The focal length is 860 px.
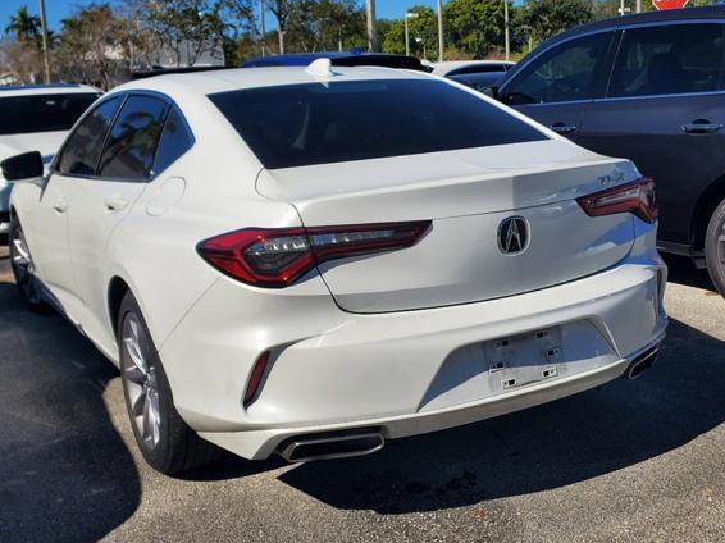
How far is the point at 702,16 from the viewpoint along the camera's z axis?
17.8 ft

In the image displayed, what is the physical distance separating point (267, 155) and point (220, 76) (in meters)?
1.02

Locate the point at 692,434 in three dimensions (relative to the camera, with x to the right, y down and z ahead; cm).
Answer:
(139, 69, 360)

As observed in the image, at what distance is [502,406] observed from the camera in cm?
286

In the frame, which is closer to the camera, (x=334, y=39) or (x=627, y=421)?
(x=627, y=421)

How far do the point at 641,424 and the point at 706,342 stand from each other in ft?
4.12

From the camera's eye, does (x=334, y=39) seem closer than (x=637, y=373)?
No

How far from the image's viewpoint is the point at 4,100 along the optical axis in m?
9.44

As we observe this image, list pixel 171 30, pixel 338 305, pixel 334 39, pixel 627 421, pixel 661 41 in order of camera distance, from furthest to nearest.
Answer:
pixel 334 39
pixel 171 30
pixel 661 41
pixel 627 421
pixel 338 305

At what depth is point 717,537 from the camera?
9.26 feet

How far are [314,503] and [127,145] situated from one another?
1.88 meters

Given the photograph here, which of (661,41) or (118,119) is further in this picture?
(661,41)

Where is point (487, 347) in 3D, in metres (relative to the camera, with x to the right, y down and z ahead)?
(0.41, 0.25, 2.80)

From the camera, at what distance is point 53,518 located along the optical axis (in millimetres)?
3156

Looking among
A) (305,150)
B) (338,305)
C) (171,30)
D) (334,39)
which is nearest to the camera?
(338,305)

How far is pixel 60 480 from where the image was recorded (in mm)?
3446

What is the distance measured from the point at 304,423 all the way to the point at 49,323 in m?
3.68

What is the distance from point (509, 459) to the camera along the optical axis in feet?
11.4

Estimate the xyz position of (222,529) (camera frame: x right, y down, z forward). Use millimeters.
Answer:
(-497, 915, 3038)

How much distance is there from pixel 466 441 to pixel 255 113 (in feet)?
5.36

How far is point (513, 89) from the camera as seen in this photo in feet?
22.0

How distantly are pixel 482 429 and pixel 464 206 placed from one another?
4.39ft

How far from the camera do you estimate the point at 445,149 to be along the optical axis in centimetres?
332
